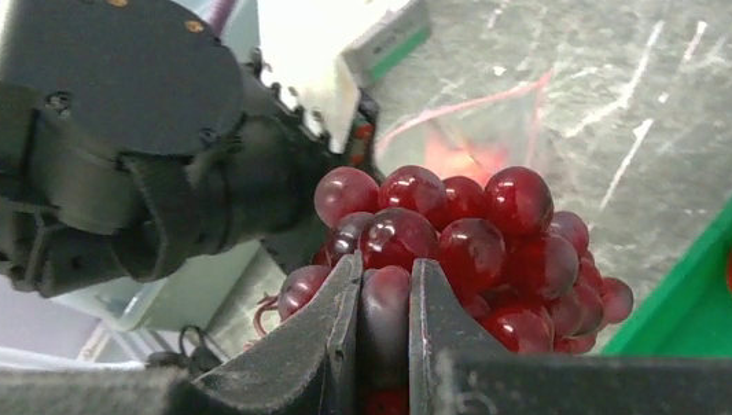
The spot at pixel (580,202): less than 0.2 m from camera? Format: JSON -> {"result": false}
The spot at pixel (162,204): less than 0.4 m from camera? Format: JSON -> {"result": true}
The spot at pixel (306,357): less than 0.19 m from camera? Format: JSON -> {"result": true}
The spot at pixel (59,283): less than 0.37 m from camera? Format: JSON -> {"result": true}
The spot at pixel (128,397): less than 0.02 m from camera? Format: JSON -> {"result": false}
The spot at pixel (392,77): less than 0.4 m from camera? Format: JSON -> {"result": false}
